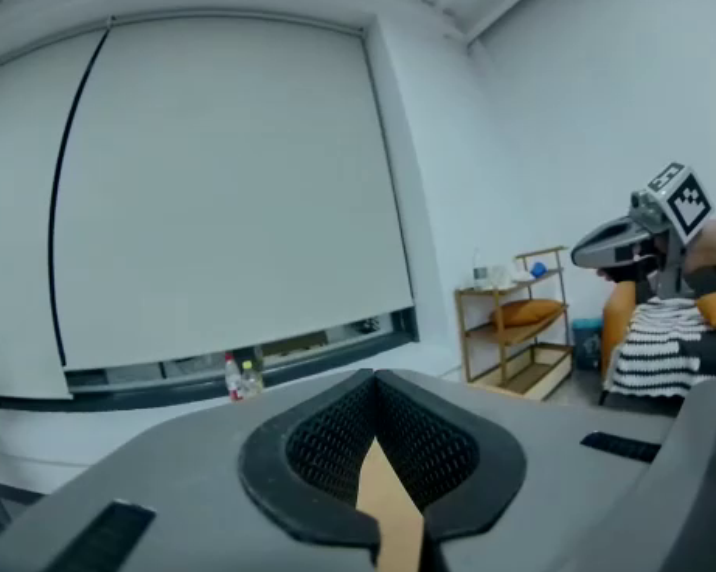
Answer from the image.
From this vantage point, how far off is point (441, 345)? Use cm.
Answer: 117.7
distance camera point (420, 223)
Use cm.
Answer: 114.4
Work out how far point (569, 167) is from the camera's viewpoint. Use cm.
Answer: 109.1
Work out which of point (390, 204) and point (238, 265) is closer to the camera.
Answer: point (238, 265)
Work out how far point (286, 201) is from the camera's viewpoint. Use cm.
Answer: 99.7
